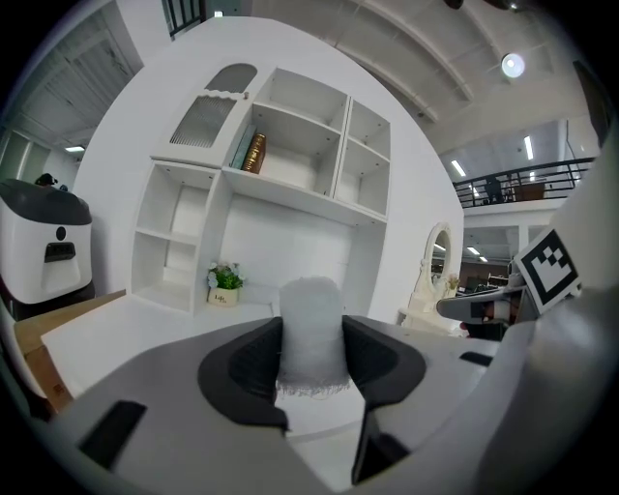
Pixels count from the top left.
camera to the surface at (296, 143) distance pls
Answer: 0.637m
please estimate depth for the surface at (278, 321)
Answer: 0.088m
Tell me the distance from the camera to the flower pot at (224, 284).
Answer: 0.524m
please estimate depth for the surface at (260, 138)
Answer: 0.505m
